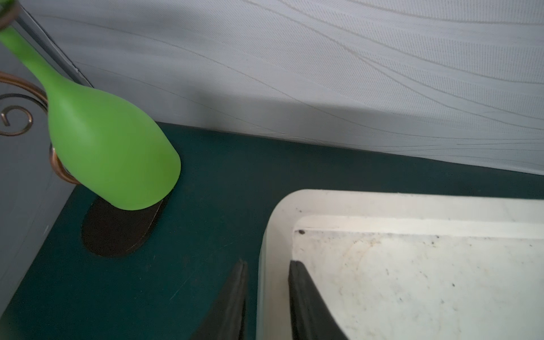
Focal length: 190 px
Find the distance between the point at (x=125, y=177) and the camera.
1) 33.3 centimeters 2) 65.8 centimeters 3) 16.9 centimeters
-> 3
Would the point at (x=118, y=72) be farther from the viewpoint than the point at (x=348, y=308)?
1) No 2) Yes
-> 2
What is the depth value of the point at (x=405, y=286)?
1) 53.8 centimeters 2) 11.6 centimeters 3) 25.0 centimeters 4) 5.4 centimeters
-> 2
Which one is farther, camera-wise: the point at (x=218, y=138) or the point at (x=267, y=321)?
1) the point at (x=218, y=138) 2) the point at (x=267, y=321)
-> 1
